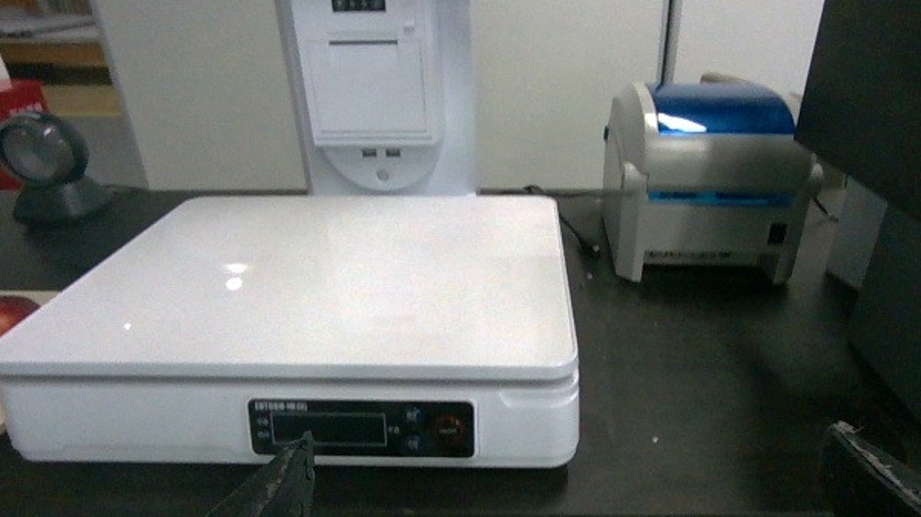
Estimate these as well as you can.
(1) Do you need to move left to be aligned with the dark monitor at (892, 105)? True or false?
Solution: False.
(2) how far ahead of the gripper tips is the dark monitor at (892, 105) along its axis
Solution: About 0.32 meters.
